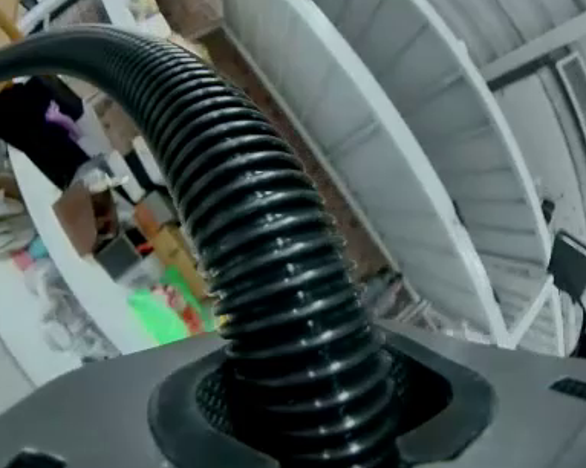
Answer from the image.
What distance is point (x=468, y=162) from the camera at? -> 0.822 m
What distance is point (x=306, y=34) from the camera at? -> 0.500 m
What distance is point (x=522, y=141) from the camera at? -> 0.992 m
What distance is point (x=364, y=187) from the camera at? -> 0.945 m
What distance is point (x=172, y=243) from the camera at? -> 0.832 m
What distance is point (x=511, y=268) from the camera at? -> 0.949 m
